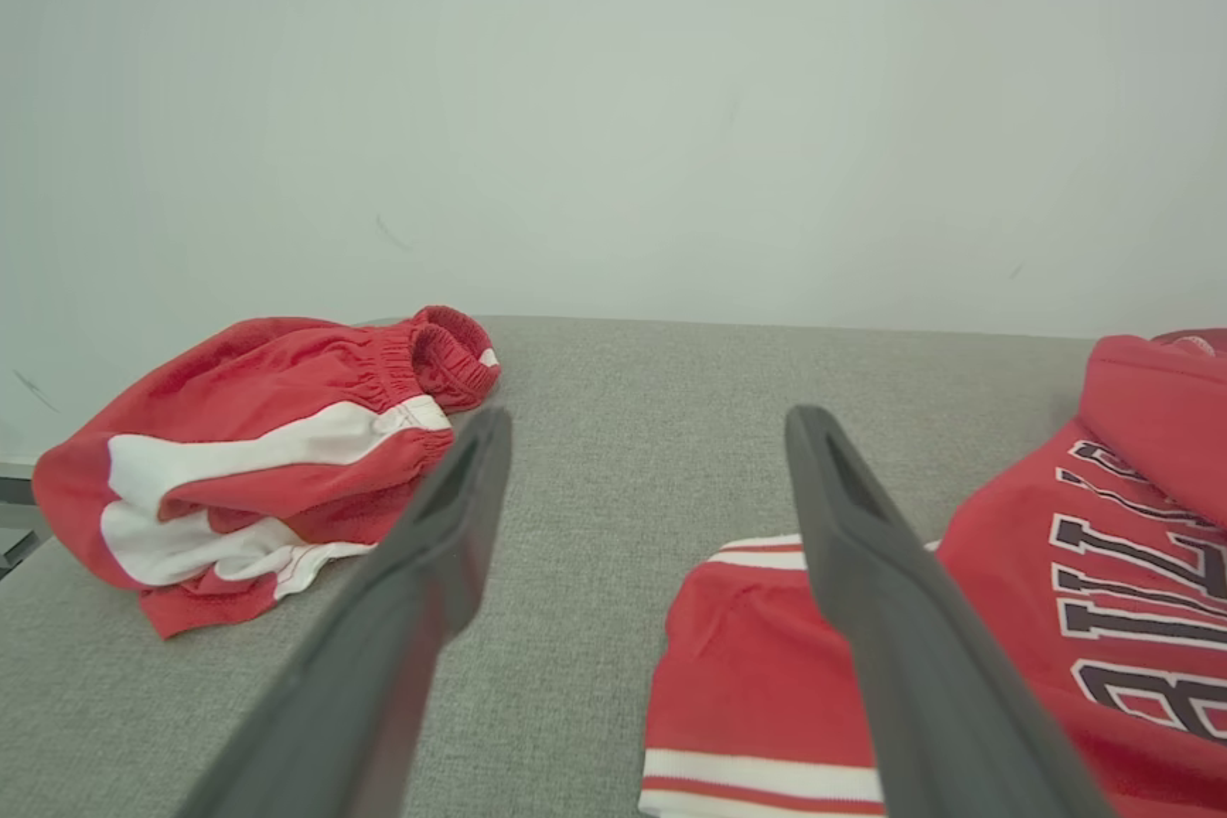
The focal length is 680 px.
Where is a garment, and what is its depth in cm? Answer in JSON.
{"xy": [239, 474], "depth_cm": 24.3}
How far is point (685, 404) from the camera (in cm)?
37.1
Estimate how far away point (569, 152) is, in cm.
59.6
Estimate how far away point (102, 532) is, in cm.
24.9
